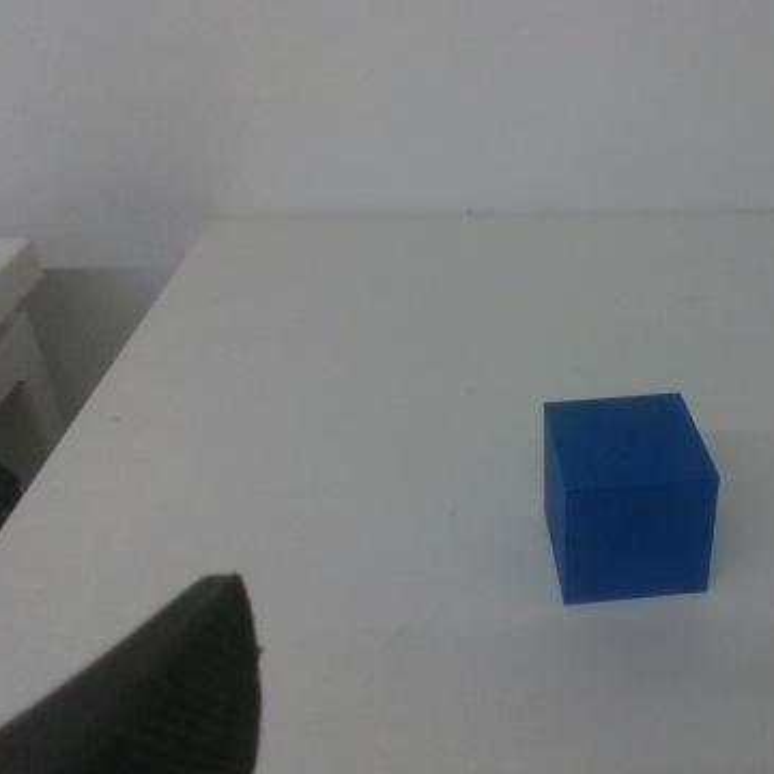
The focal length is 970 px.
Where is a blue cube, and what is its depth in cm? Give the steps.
Pixel: (631, 480)
Opposite edges: (625, 399), (639, 596)
Size in pixels = sqrt((639 - 625)^2 + (596 - 399)^2) = 197 px
Actual size: about 6.8 cm
Distance = focal length * actual size / size in pixels = 970 * 6.8 / 197 = 33.5 cm
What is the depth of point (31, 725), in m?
0.08
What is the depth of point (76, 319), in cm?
68.4
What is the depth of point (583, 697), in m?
0.30
